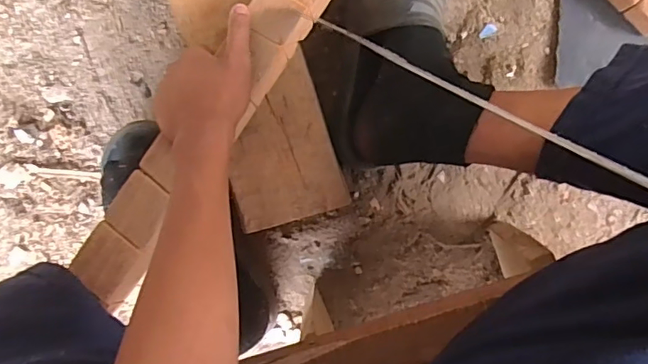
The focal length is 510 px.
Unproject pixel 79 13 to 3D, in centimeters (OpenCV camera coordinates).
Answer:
(-28.9, -20.0, 56.6)

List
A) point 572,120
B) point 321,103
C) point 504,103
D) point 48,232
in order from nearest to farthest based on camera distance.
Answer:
point 572,120 < point 504,103 < point 321,103 < point 48,232

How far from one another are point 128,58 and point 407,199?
36.1cm

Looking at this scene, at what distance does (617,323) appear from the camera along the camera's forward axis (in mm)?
341

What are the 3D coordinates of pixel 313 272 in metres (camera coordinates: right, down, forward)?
(-0.013, 0.099, 0.582)

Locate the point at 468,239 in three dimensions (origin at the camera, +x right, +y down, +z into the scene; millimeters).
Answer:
(157, 60, 573)

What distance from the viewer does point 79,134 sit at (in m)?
0.58

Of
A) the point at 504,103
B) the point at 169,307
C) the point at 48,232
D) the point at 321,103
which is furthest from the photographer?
the point at 48,232

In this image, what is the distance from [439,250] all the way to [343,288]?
0.11m

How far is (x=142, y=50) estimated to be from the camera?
1.872 feet

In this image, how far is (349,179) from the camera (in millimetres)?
574

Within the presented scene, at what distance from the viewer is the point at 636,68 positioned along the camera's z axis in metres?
0.39

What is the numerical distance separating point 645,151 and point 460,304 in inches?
7.28

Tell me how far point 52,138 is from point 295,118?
0.30 m

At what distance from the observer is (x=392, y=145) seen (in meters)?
0.49

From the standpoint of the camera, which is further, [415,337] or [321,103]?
[321,103]

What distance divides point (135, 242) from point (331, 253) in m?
0.22

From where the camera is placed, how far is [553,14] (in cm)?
55.0

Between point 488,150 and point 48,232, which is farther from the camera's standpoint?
point 48,232

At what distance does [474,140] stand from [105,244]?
33.5cm

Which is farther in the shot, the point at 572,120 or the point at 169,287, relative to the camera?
the point at 572,120

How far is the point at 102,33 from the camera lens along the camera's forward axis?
0.57 m

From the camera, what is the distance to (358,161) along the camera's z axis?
52.6cm
